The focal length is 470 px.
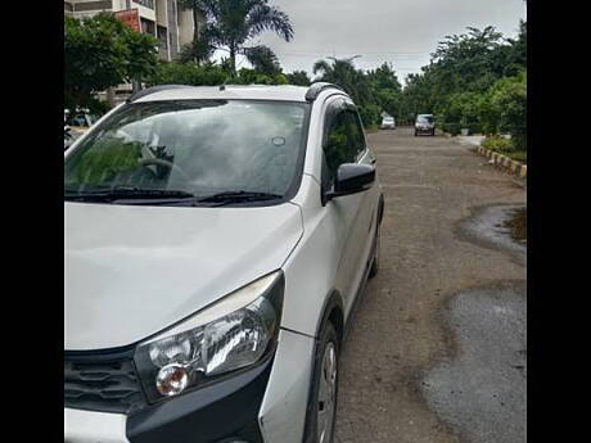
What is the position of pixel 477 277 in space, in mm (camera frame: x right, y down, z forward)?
(1685, 522, 4398)

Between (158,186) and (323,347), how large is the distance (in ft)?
3.44

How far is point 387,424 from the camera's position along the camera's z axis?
232 cm

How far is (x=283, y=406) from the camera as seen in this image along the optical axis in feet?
4.98

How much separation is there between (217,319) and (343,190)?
3.46ft

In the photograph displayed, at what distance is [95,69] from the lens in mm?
7776

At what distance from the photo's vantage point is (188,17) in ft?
115

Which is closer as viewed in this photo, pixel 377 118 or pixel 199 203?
pixel 199 203

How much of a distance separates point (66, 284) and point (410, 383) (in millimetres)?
1935

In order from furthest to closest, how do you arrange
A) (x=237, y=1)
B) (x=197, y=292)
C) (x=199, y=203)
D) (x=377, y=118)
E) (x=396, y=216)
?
(x=377, y=118) > (x=237, y=1) > (x=396, y=216) > (x=199, y=203) > (x=197, y=292)

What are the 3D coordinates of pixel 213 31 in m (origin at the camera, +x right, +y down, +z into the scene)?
(-3.44, -8.03, 19.69)

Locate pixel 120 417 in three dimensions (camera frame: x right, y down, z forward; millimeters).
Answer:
(-490, 549, 1338)

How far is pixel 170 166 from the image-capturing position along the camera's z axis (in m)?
2.35

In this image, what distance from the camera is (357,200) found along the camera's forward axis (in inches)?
114

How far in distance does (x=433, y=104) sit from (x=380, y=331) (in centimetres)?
4363

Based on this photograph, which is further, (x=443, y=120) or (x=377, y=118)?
(x=377, y=118)

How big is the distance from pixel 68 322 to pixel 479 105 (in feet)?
79.1

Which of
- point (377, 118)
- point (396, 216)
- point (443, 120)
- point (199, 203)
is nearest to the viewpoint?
point (199, 203)

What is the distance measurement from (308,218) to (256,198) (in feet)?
0.83

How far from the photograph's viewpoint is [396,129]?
46.6m

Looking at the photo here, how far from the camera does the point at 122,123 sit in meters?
2.73

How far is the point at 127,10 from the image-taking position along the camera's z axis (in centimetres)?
2321

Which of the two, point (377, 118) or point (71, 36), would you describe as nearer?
point (71, 36)
